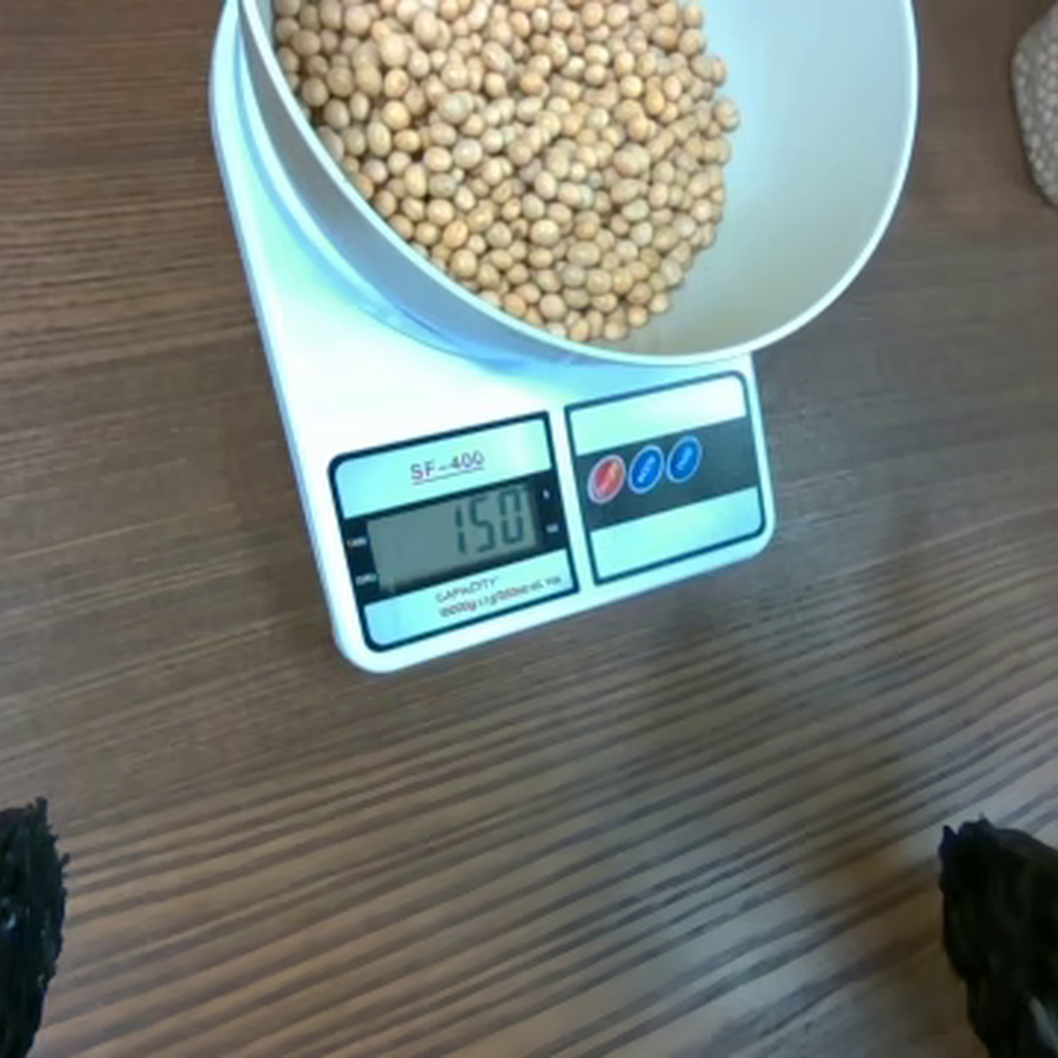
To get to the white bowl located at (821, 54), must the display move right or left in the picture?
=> right
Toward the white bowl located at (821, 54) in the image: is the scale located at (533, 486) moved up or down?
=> up
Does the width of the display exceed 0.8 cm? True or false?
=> true
